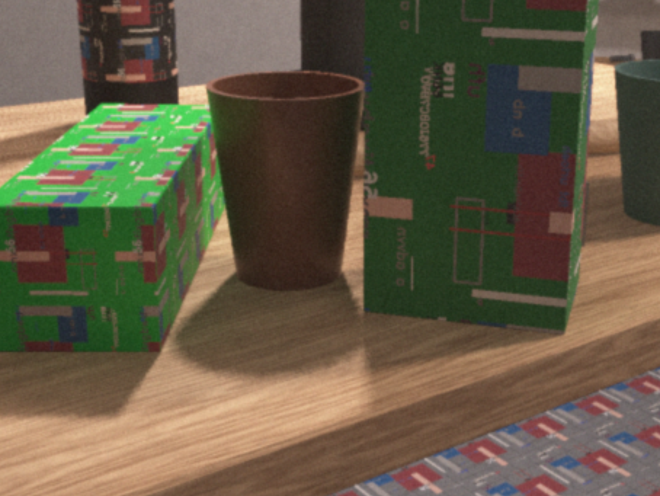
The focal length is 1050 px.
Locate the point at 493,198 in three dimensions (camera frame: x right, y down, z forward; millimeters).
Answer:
(71, -21, 452)

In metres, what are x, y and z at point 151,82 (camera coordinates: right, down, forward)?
(-0.141, -0.131, 0.835)

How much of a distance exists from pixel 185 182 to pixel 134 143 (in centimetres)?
4.6

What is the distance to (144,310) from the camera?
444 millimetres

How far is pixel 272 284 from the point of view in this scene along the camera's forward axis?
51.5 centimetres

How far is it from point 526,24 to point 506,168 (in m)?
0.06

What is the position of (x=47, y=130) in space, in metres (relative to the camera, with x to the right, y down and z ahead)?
(-0.226, -0.095, 0.850)

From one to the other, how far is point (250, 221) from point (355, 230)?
0.11 m

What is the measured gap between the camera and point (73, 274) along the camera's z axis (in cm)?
44.0

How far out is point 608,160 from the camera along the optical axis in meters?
0.75

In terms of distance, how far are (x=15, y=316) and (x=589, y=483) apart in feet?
4.95

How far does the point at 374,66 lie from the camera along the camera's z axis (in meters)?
0.45

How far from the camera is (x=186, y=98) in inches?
38.39

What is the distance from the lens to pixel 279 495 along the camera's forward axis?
38.3 centimetres

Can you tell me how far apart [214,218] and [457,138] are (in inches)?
7.76

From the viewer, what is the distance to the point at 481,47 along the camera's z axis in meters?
0.43

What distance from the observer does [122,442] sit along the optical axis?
379 millimetres
